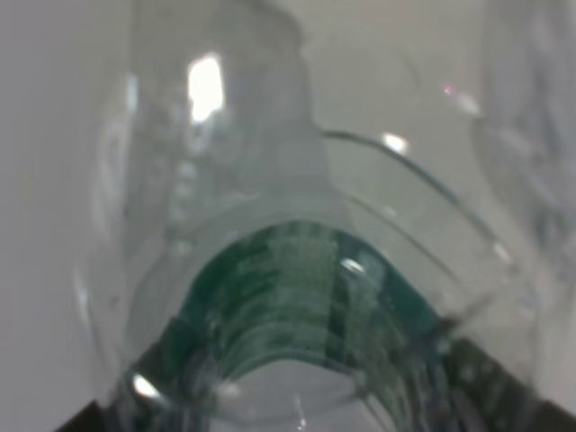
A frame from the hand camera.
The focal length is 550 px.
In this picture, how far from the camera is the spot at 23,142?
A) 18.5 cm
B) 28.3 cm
B
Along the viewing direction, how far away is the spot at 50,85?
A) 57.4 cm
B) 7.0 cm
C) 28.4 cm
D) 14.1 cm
C
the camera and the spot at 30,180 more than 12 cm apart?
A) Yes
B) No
A
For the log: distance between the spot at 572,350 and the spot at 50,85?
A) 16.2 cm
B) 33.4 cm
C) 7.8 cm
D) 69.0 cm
B
